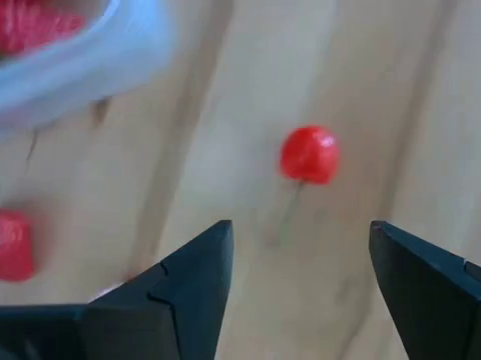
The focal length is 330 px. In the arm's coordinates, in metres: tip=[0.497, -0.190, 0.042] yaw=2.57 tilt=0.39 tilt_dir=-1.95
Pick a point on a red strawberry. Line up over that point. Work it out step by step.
Red strawberry: pixel (5, 263)
Where the gripper would land: (310, 223)
Gap right in the picture: about -0.137 m
Gap up in the picture: about -0.019 m
Picture right, in the arm's axes = (cos(yaw), sin(yaw)) = (cos(2.57), sin(2.57)) = (-0.841, 0.541)
Picture up, in the arm's axes = (-sin(yaw), cos(yaw)) = (-0.541, -0.841)
Move = gap right * picture right + gap up * picture up = -0.137 * (-0.841, 0.541) + (-0.019) * (-0.541, -0.841) = (0.125, -0.058) m
Target = tip + move = (0.497, -0.190) + (0.125, -0.058) = (0.622, -0.248) m
Length of the move = sqrt(0.125^2 + (-0.058)^2) = 0.138 m
Lined up before moving (within 0.02 m)? 0.138 >= 0.02, so no
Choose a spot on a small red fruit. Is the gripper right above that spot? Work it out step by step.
Small red fruit: pixel (311, 151)
Where the gripper would land: (310, 223)
Gap right in the picture: about -0.001 m
Gap up in the picture: about 0.031 m
Picture right, in the arm's axes = (cos(yaw), sin(yaw)) = (cos(2.57), sin(2.57)) = (-0.841, 0.541)
Picture up, in the arm's axes = (-sin(yaw), cos(yaw)) = (-0.541, -0.841)
Move = gap right * picture right + gap up * picture up = -0.001 * (-0.841, 0.541) + 0.031 * (-0.541, -0.841) = (-0.016, -0.027) m
Target = tip + move = (0.497, -0.190) + (-0.016, -0.027) = (0.481, -0.217) m
Length of the move = sqrt((-0.016)^2 + (-0.027)^2) = 0.031 m
Lined up (within 0.02 m)? 0.031 >= 0.02, so no
